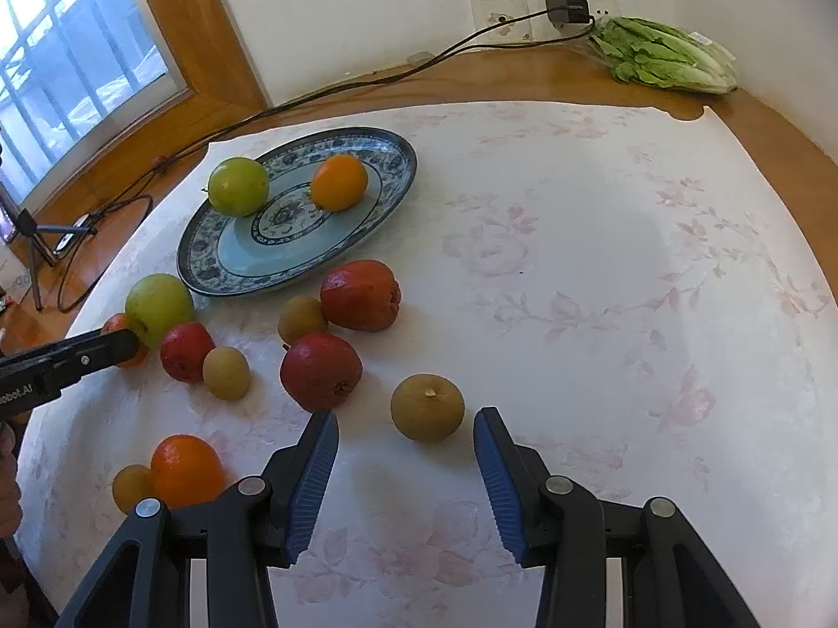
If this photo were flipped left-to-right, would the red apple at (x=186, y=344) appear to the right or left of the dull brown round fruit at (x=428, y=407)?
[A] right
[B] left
[A] right
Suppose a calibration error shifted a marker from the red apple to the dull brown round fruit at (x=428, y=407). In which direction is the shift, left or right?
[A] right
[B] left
[A] right
